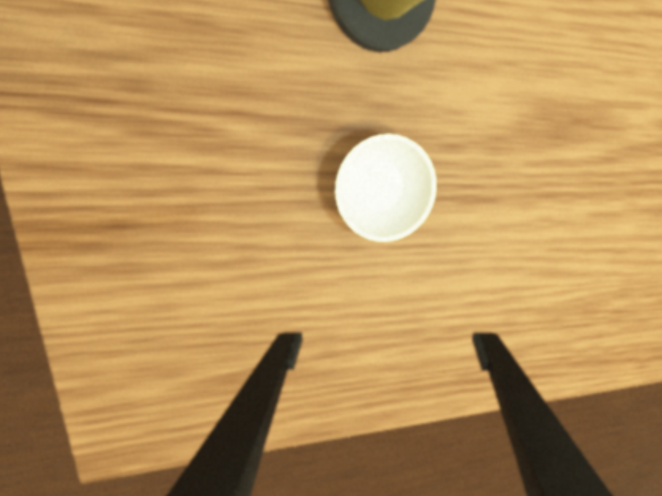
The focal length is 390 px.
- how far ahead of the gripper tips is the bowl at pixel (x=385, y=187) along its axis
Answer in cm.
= 25.0
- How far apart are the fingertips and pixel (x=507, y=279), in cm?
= 34.5
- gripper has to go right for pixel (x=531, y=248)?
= yes
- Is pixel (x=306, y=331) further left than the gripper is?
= yes
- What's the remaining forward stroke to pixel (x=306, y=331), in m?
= 0.208
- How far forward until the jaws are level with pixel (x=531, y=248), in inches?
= 11.7
